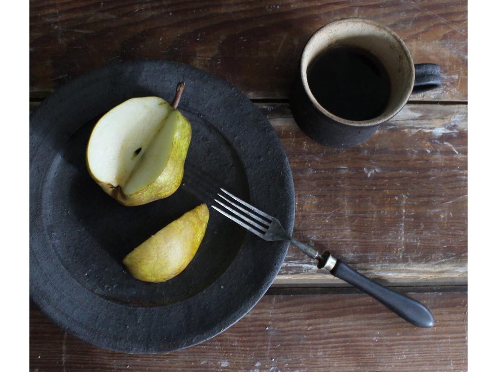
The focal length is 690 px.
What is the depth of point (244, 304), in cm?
50.7
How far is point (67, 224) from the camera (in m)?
0.51
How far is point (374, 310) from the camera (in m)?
0.55
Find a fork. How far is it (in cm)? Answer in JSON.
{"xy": [324, 260], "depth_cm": 52.4}
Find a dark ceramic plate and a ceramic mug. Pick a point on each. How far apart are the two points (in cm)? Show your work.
Dark ceramic plate: at (117, 229), depth ~ 51.6 cm
Ceramic mug: at (388, 60), depth ~ 50.5 cm
Offset across the image ~ 23.7 cm
Depth offset = 51.6 - 50.5 = 1.1 cm
Distance = sqrt(offset across the image**2 + depth offset**2) = sqrt(23.7**2 + 1.1**2) = 23.7 cm
